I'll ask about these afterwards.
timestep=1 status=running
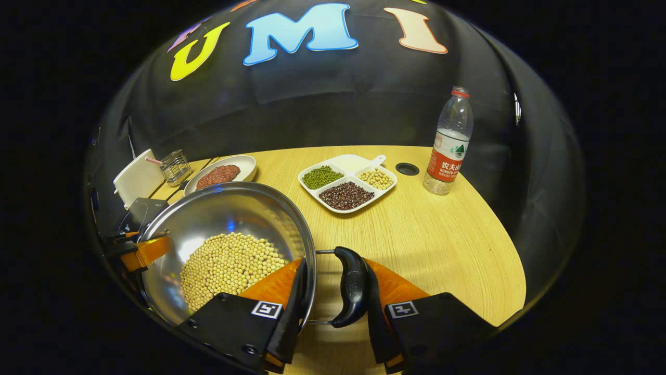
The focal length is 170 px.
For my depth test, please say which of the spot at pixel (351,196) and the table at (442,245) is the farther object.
spot at pixel (351,196)

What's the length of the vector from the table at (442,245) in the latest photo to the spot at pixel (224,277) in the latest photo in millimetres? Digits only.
301

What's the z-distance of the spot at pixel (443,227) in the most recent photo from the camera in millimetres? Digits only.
213

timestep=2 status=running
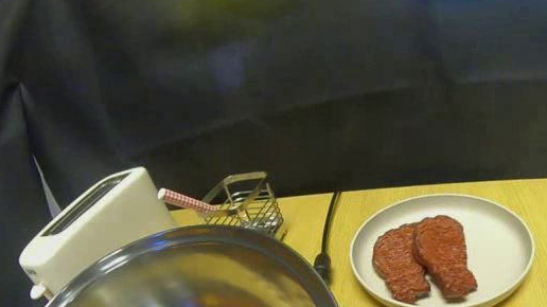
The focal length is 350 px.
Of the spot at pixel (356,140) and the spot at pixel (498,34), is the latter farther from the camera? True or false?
false

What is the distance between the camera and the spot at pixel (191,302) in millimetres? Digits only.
236

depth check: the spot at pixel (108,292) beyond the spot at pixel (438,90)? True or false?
false

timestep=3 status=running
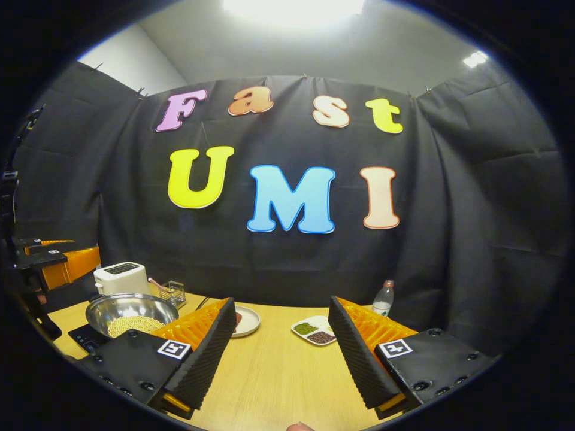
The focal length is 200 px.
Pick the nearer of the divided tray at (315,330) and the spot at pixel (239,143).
divided tray at (315,330)

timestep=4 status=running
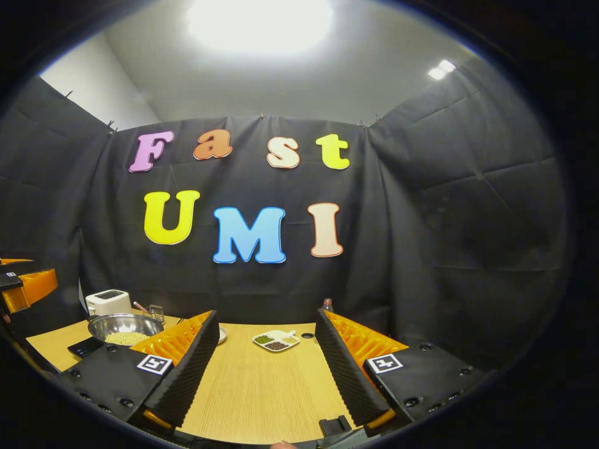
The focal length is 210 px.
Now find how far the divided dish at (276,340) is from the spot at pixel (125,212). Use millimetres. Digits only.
1081

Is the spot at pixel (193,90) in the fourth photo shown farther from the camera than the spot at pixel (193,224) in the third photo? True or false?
true

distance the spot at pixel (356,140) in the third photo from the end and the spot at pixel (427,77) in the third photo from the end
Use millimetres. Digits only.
168

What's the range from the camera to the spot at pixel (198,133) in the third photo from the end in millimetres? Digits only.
657

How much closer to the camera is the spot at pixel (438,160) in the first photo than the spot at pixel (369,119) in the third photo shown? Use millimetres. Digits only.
576

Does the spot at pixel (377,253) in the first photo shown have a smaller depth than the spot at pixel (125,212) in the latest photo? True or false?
true

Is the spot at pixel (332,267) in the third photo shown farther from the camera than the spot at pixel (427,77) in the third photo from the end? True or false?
true

